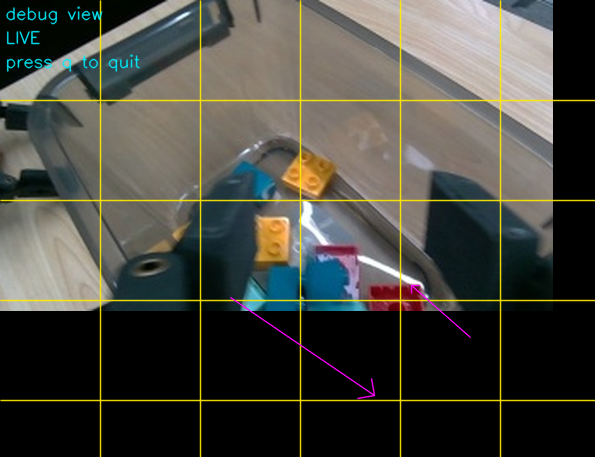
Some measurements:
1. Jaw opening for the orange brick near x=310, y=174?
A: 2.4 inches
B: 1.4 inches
B: 1.4 inches
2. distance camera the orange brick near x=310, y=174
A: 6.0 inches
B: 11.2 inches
B: 11.2 inches
